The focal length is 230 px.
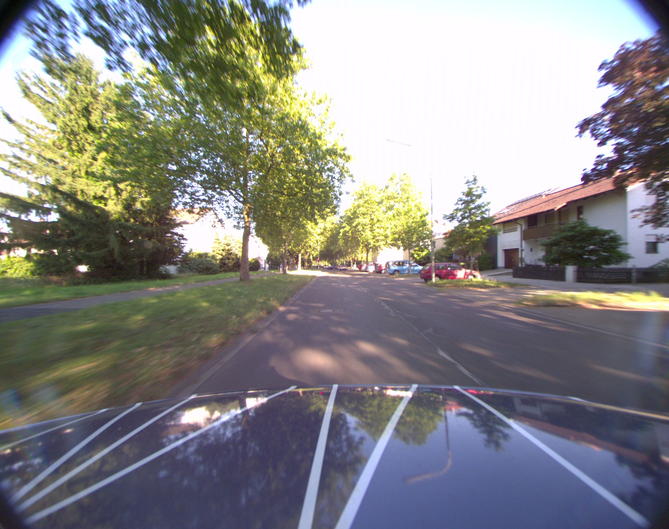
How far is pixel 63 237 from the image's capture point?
19.9m

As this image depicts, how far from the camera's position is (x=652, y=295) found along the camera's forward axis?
935 centimetres

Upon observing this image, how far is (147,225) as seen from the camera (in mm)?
24409

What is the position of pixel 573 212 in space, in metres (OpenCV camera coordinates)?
(19.36, -4.45, 19.14)

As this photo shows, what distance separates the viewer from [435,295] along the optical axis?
1157 cm

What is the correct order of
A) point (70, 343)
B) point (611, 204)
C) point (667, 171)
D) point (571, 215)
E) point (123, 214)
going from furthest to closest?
point (123, 214) > point (571, 215) > point (611, 204) > point (667, 171) > point (70, 343)

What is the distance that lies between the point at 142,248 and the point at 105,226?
3.40 meters

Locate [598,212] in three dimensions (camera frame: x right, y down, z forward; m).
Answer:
(19.40, -4.01, 17.32)

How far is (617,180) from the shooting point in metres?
10.1

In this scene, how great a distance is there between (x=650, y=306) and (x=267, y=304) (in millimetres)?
12551

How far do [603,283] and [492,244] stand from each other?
1536 cm

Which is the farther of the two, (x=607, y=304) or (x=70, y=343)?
(x=607, y=304)

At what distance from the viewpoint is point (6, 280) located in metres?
20.9

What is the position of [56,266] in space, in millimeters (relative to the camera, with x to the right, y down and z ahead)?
(-22308, -77, 18777)

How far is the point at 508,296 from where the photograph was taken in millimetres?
10294

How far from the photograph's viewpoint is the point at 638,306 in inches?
287

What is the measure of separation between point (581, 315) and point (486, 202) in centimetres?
889

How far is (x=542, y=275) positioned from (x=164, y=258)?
34.9 m

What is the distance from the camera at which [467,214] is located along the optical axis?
14.0m

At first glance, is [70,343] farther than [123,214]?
No

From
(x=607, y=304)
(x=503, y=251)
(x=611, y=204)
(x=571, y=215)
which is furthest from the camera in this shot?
(x=503, y=251)

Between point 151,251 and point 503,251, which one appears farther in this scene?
point 503,251

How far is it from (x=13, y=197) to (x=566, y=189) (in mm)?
48785
